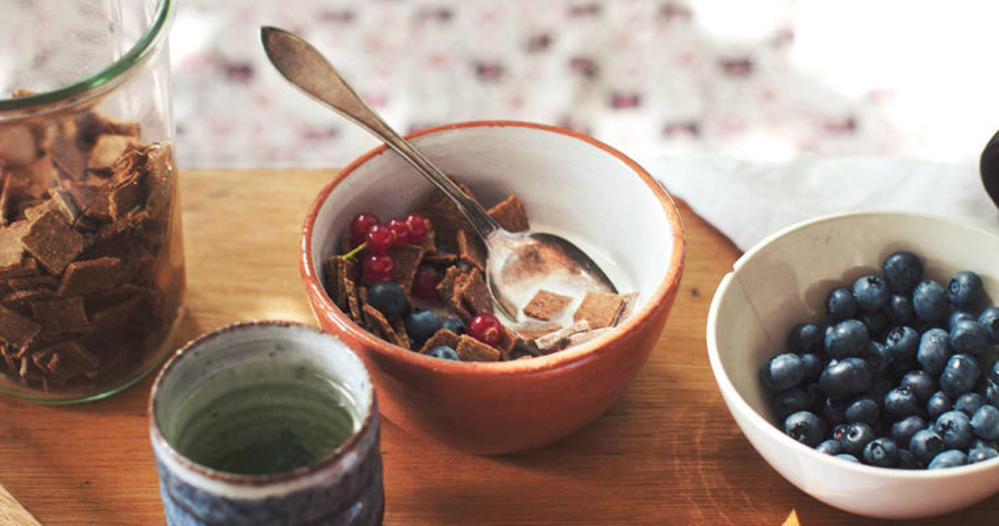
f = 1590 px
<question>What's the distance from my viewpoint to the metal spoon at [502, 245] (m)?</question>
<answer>Approx. 0.631 m.</answer>
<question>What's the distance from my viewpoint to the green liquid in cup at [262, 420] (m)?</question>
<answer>Approx. 0.518 m.</answer>
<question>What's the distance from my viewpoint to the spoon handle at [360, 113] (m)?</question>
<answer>Approx. 0.611 m.</answer>
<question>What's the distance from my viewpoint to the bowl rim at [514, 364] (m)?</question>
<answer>Approx. 0.534 m.</answer>
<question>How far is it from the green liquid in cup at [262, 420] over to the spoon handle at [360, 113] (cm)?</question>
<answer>Approx. 14.5 cm.</answer>
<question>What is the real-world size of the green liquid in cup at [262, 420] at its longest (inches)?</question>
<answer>Approx. 2.4 in.</answer>
